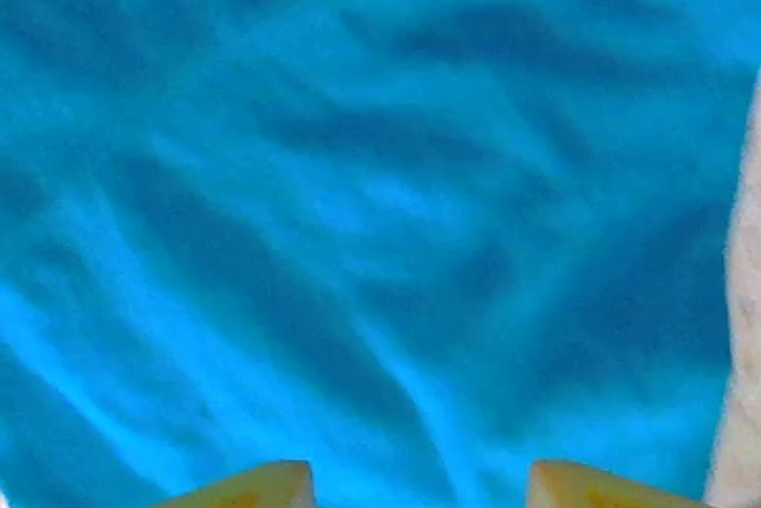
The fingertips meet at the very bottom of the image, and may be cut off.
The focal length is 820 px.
Compared with the jaws, is the cloth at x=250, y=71 on the left or the right?
Answer:
Left.
If the hand keeps moving straight where it points, how far until the fingertips are level with the cloth (centimeters)?
Answer:
Approx. 9.5 cm.
Seen from my wrist camera, is the cloth above or below my line, and how far (centimeters)?
Answer:
2.1 cm up.
